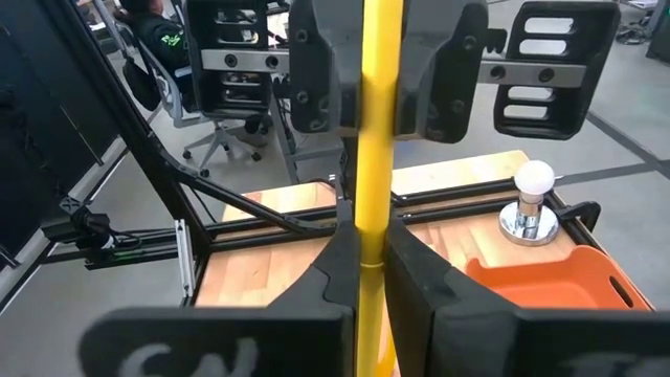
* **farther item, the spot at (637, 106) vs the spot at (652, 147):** the spot at (637, 106)
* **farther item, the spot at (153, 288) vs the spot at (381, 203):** the spot at (153, 288)
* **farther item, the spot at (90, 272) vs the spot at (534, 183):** the spot at (90, 272)
